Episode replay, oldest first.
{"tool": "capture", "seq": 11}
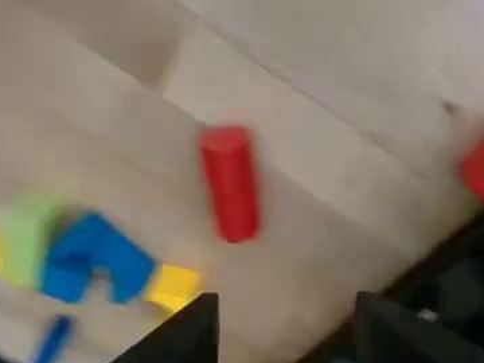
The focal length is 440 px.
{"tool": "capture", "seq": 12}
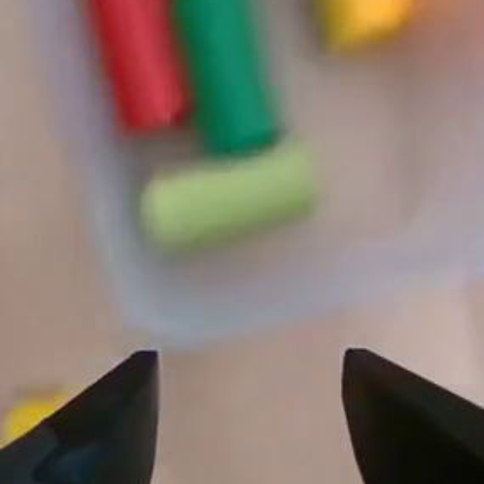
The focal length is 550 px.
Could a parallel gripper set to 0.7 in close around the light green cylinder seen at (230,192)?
No
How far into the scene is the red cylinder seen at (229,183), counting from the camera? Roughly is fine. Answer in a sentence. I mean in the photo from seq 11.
The red cylinder seen at (229,183) is at a depth of 9 in.
